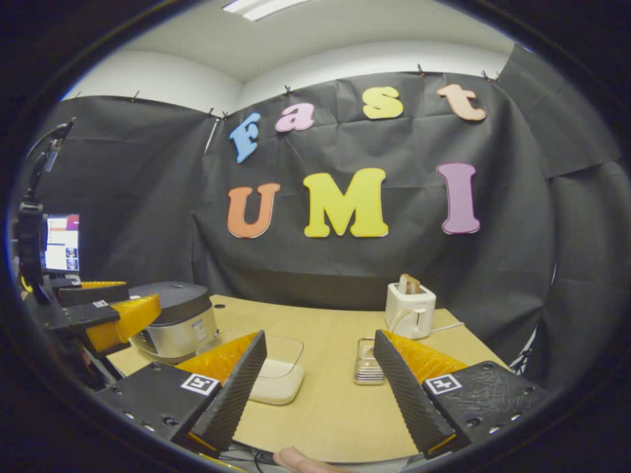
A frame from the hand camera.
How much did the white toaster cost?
The photo can't show that.
i need the depth for the surface at 363,329
Report lengths in mm. Leave out the unit.
661
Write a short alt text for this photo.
A fisheye view of a gripper over a wooden table with kitchen items, with colourful letters reading "Fast UMI" on a black backdrop.
how far apart the surface at 247,301 and the rice cooker located at 179,322
Report lengths in mm. Leave out the unit.
644
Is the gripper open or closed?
The gripper is open, with a wide gap between its two jaws.
